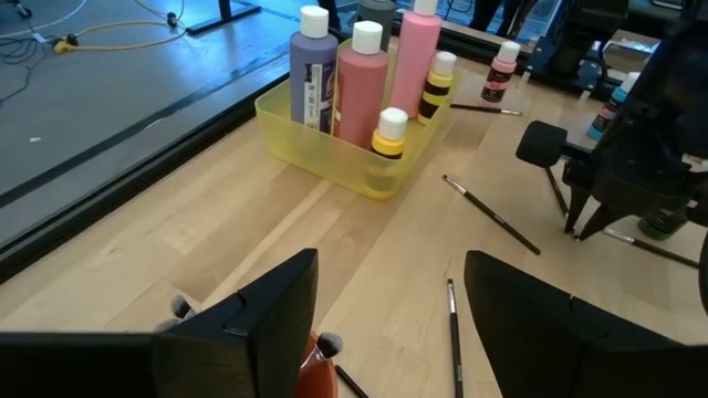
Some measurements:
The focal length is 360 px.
> Which way would a fan aimed from the pink bottle at x=422, y=25 at the purple bottle at x=313, y=43 push the air, left or right as seen by the camera?
left
> Measured horizontally, which is nearer the left border of the photo: the purple bottle at x=313, y=43 or the pink bottle at x=422, y=25?
the purple bottle
